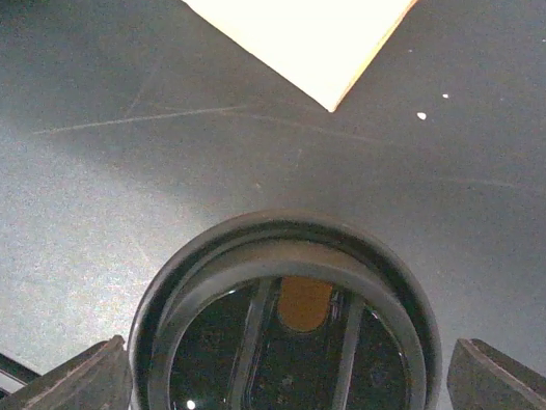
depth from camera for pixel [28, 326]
Somewhere near 22.0 cm.

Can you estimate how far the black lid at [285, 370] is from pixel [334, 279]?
I get 2.7 cm.

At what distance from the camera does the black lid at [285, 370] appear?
Somewhere near 10.2 cm.

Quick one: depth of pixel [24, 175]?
22.1 cm from the camera.

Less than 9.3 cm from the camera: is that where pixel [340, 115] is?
No.

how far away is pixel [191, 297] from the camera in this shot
Looks like 9.8 cm.

